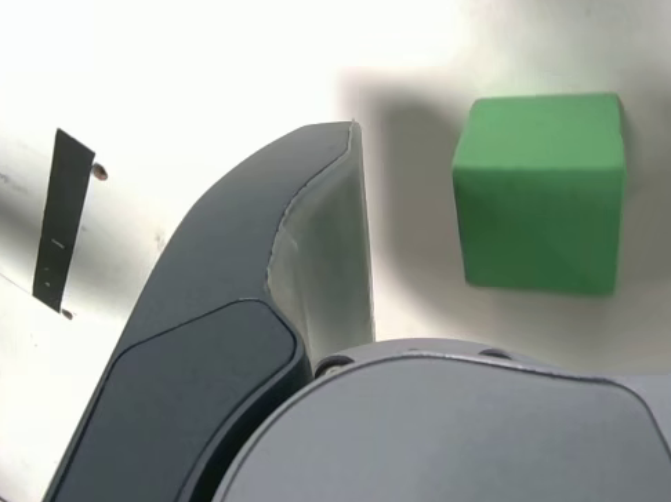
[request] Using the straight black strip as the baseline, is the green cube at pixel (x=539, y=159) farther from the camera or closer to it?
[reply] closer
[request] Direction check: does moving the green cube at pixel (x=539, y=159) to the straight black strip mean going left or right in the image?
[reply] left
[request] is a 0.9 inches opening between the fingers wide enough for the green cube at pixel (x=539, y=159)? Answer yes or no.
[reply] no
